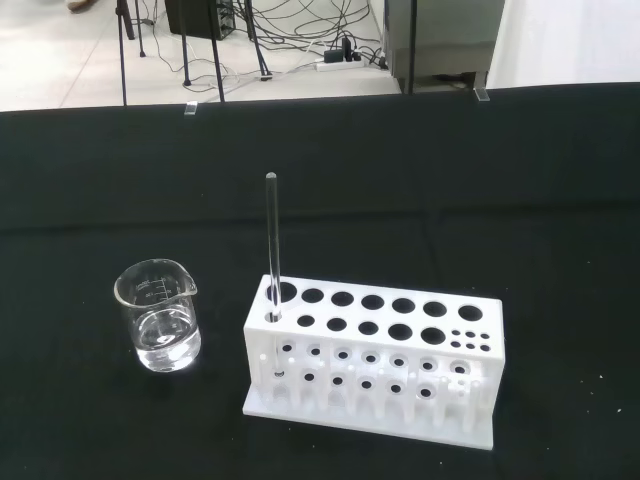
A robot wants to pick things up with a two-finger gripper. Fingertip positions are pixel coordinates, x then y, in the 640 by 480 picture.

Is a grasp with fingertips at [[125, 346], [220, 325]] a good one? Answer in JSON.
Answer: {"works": false, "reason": "slips"}

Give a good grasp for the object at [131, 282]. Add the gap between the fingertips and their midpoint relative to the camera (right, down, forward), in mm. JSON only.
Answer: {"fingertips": [[110, 317], [203, 289]], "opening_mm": 90, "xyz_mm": [-160, 61, 598]}

